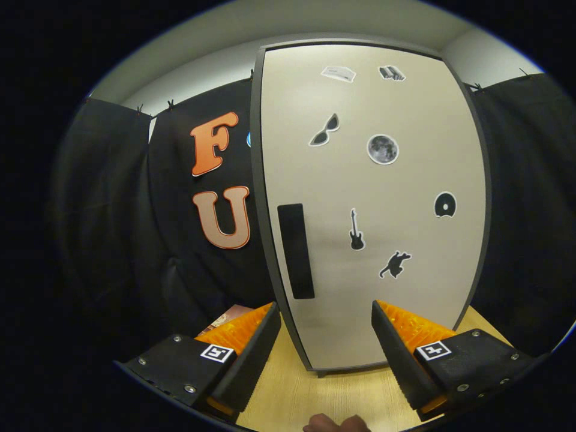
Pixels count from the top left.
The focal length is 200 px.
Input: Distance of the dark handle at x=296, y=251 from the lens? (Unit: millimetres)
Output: 262 mm
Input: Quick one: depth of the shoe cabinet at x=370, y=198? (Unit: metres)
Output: 0.235 m
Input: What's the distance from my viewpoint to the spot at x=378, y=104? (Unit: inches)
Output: 8.2 in
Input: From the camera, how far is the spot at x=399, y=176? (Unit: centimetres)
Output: 22.1 cm
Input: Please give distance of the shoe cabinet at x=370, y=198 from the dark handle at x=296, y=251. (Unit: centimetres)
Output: 12.7 cm
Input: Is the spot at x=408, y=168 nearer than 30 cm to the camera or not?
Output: yes
